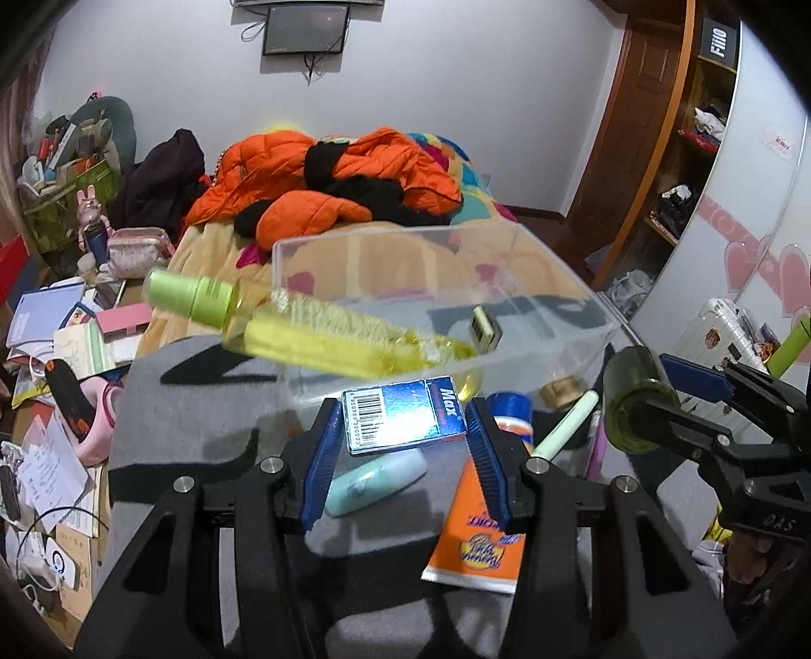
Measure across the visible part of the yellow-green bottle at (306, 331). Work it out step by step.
Real size ≈ 3.5 cm
Opposite edges: (299, 365), (315, 298)
Size in pixels = √((315 − 299)² + (365 − 298)²) = 69 px
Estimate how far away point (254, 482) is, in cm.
6.7
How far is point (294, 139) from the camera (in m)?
0.61
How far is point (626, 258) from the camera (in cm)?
130.2
